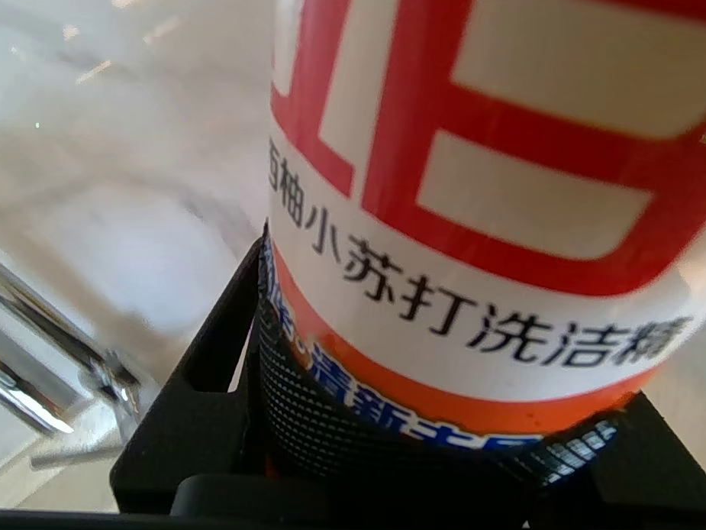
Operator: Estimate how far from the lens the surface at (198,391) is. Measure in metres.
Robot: 0.080 m
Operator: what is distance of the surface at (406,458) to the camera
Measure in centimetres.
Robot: 6.6 cm
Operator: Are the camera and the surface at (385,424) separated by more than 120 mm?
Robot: no
